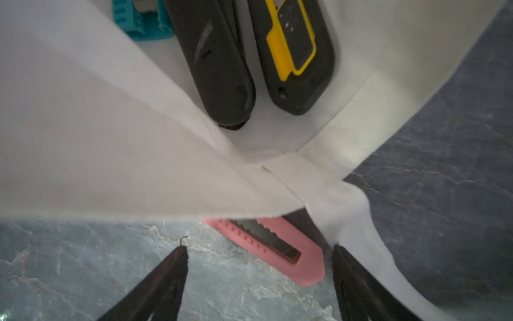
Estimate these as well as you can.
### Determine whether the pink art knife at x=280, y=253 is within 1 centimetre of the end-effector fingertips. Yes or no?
no

